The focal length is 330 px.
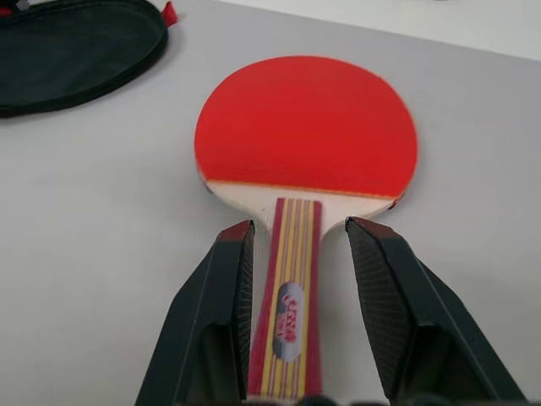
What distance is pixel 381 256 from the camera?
0.073 metres

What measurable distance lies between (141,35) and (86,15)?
0.248 ft

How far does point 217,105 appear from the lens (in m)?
0.243

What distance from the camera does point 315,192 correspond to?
198 millimetres

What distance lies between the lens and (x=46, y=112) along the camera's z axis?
10.18 inches

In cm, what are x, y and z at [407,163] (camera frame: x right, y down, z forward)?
(8.9, -2.5, 21.0)

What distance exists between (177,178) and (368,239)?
15.9 cm

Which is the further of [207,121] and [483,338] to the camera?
[207,121]

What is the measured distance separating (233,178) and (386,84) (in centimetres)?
14.7

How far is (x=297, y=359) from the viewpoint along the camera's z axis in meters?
0.130

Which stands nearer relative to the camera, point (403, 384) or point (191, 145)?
point (403, 384)

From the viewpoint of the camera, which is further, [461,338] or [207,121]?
[207,121]

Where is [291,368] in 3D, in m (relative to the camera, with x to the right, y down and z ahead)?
(0.009, 0.063, 0.127)

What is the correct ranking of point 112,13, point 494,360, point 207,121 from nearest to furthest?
point 494,360
point 207,121
point 112,13

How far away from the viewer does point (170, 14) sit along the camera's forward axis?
332mm

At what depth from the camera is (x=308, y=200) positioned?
18.8 centimetres

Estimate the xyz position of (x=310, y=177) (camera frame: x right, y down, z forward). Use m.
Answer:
(0.027, -0.016, 0.205)

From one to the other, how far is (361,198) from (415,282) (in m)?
0.132

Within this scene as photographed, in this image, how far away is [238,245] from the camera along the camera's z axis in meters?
0.077

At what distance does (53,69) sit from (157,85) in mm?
94

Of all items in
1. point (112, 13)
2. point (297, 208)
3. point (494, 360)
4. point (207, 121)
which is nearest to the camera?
point (494, 360)

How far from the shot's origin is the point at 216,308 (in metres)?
0.063

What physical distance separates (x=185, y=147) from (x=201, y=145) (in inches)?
0.79
